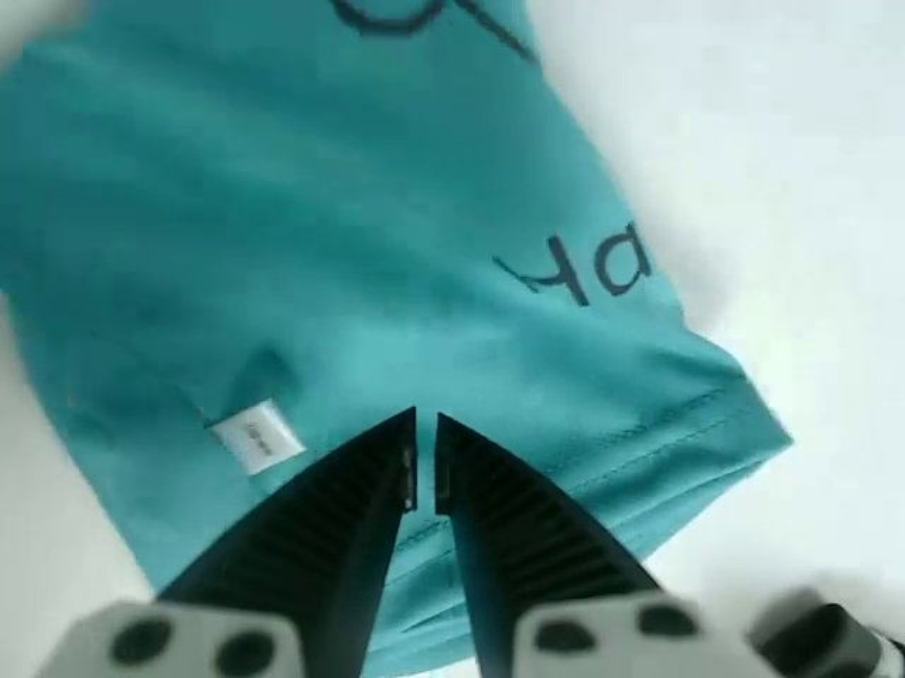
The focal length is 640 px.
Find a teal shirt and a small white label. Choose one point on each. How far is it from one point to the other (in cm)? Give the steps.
Teal shirt: at (354, 212), depth ≈ 15.5 cm
Small white label: at (256, 432), depth ≈ 16.6 cm
Offset in the image plane ≈ 6.2 cm
Depth offset = 16.6 − 15.5 = 1.1 cm
Total distance = √(offset in the image plane² + depth offset²) = √(6.2² + 1.1²) = 6.3 cm
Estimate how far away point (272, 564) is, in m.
0.09
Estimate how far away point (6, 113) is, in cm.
13.6
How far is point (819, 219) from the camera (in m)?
0.17
